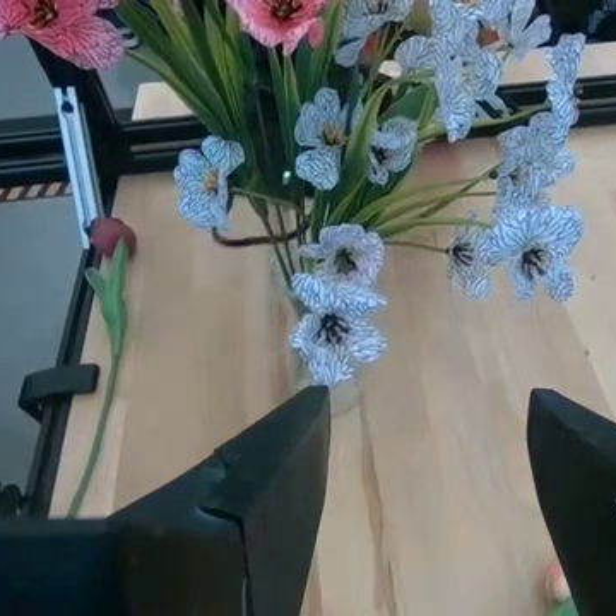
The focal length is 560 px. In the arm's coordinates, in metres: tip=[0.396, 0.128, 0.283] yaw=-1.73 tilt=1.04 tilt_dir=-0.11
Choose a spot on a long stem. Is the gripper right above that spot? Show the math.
Long stem: pixel (113, 368)
Where the gripper would land: below the picture
Error right in the picture ≈ -0.251 m
Error up in the picture ≈ 0.192 m
Picture right, in the arm's axes = (cos(yaw), sin(yaw)) = (cos(-1.73), sin(-1.73)) = (-0.159, -0.987)
Picture up, in the arm's axes = (-sin(yaw), cos(yaw)) = (0.987, -0.159)
Move = error right * picture right + error up * picture up = -0.251 * (-0.159, -0.987) + 0.192 * (0.987, -0.159) = (0.229, 0.217) m
Target = tip + move = (0.396, 0.128) + (0.229, 0.217) = (0.625, 0.345) m
Length of the move = sqrt(0.229^2 + 0.217^2) = 0.315 m
Lined up (within 0.02 m)? 0.315 >= 0.02, so no
